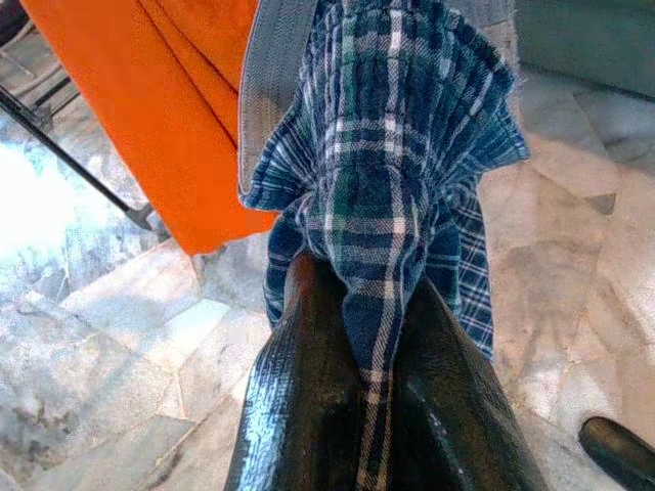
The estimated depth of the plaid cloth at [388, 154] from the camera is 6.9 centimetres.
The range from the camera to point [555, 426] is 63.3 centimetres.
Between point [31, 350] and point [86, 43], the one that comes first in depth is point [86, 43].
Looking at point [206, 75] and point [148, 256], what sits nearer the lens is point [206, 75].
